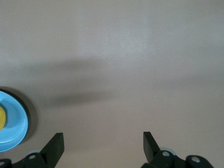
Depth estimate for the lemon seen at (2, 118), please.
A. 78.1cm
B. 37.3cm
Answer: B. 37.3cm
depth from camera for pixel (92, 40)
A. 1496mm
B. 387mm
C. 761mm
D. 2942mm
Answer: B. 387mm
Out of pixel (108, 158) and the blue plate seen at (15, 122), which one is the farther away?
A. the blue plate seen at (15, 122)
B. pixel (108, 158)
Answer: B. pixel (108, 158)
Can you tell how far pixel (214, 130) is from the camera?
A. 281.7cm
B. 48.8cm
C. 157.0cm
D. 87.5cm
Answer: B. 48.8cm
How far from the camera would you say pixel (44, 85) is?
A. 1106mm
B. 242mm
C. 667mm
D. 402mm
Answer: D. 402mm
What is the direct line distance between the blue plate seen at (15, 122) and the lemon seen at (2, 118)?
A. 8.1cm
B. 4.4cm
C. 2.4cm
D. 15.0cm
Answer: B. 4.4cm
